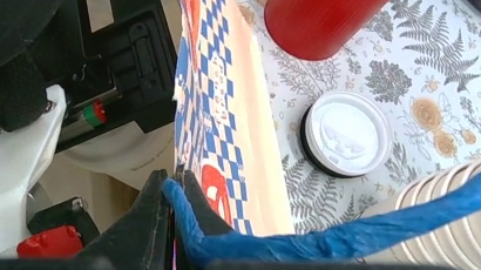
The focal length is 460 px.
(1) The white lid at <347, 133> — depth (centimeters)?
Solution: 48.5 centimeters, roughly.
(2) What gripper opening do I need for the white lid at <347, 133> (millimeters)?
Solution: About 94 millimeters.
